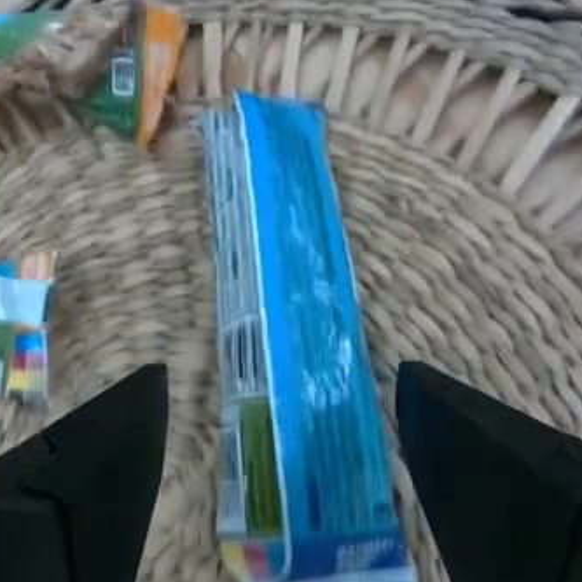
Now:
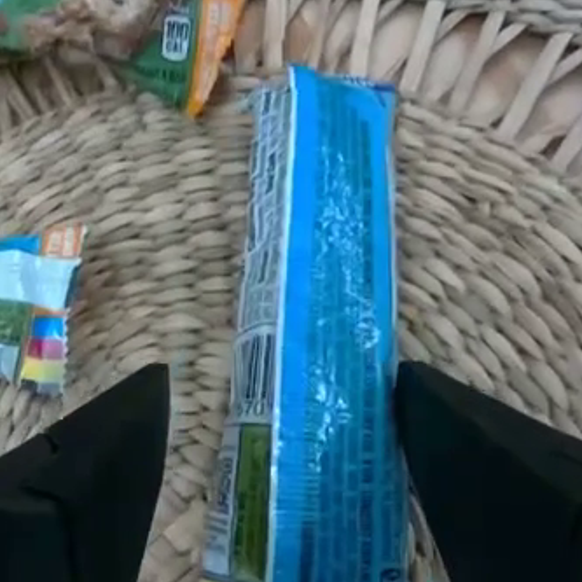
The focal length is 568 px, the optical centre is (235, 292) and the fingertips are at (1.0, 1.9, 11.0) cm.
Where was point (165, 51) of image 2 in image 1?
[114, 89]
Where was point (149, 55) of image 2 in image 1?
[101, 93]
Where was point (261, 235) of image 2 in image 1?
[225, 239]
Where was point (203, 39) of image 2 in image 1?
[148, 76]
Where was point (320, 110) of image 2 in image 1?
[266, 126]
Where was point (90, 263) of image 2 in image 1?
[62, 282]
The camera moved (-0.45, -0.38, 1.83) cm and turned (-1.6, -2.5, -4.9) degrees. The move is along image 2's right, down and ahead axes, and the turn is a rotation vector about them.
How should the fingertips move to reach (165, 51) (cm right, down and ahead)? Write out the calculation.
Match in image 1: (114, 89)
Lens distortion: small
With the camera's turn undone = (114, 89) rotated by (1.6, 2.5, 4.9) degrees = (157, 64)
Shift in y = 64 - 51 = 13 px
Pixels from centre = 64 - 292 = -228 px
Depth = (focal length * move down - pixels from centre * move ahead) / shift = (568 * (-0.38) - (-228) * 1.83) / 13 = (-215.84 - (-417.24)) / 13 = 201.4 / 13 = 15.5 cm
Right of the camera = (x - centre x) * depth / focal length = (165 - 235) * 15.5 / 568 = -1.9 cm
Down from the camera = (y - centre y) * depth / focal length = (51 - 292) * 15.5 / 568 = -6.6 cm
Offset = (right, down, depth) - fingertips = (-1.9, -6.6, 15.5) - (1.0, 1.9, 11.0) = (-2.9, -8.5, 4.5) cm
Would the fingertips close on that exact spot? no
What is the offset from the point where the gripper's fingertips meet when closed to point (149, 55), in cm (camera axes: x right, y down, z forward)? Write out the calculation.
Match in image 1: (101, 93)
Lens distortion: small
With the camera's turn undone = (101, 93) rotated by (1.6, 2.5, 4.9) degrees = (144, 67)
Shift in y = 67 - 55 = 12 px
Pixels from centre = 67 - 292 = -225 px
Depth = (focal length * move down - pixels from centre * move ahead) / shift = (568 * (-0.38) - (-225) * 1.83) / 12 = (-215.84 - (-411.75)) / 12 = 195.91 / 12 = 16.3 cm
Right of the camera = (x - centre x) * depth / focal length = (149 - 235) * 16.3 / 568 = -2.5 cm
Down from the camera = (y - centre y) * depth / focal length = (55 - 292) * 16.3 / 568 = -6.8 cm
Offset = (right, down, depth) - fingertips = (-2.5, -6.8, 16.3) - (1.0, 1.9, 11.0) = (-3.5, -8.7, 5.3) cm
Would the fingertips close on that exact spot? no
